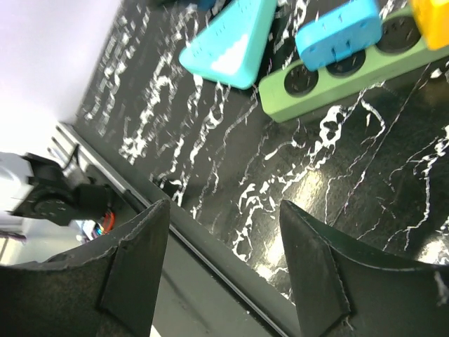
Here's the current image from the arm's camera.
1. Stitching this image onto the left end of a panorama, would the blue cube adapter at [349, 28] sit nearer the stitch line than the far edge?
yes
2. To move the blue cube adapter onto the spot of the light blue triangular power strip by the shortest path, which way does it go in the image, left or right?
left
